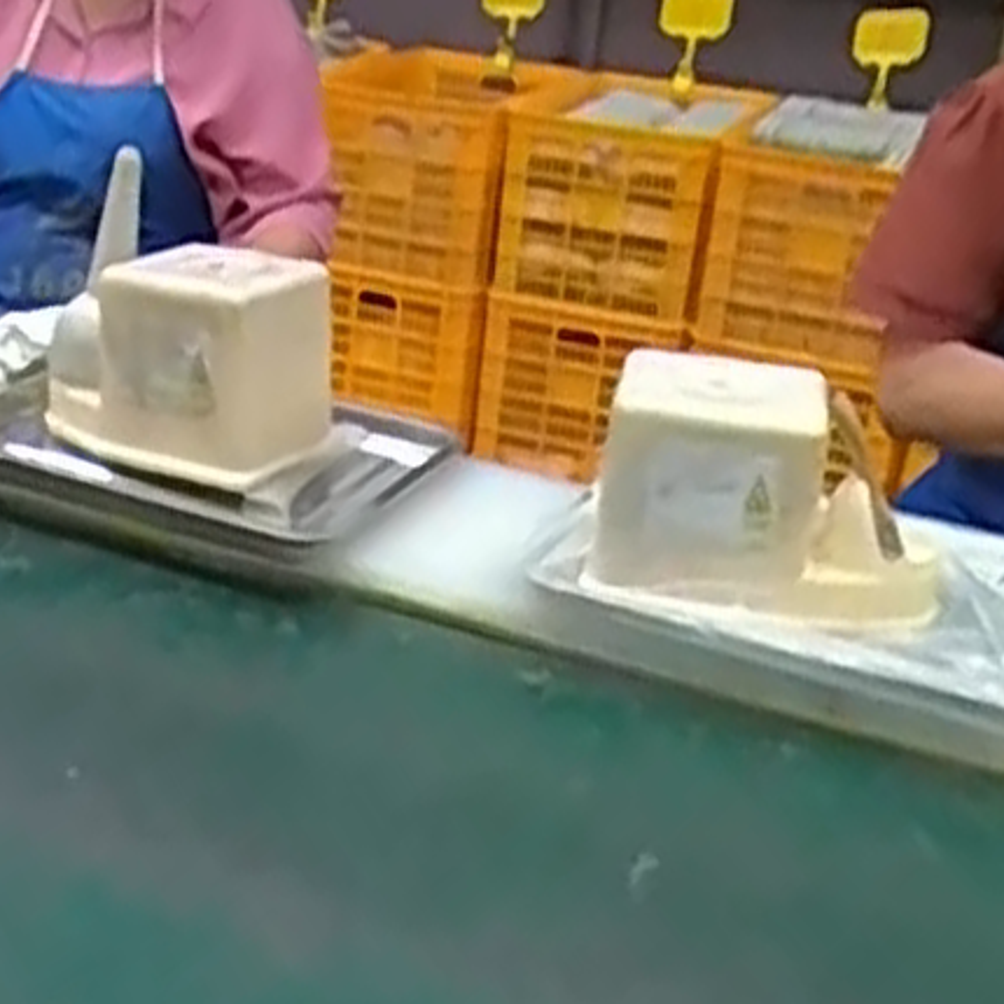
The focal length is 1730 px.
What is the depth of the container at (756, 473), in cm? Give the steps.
Edges: (584, 568), (939, 568)
True size ~ 25.7 cm
Size in pixels = 939 - 584 = 355 px
Distance = focal length * true size / size in pixels = 1730 * 25.7 / 355 = 125.2 cm
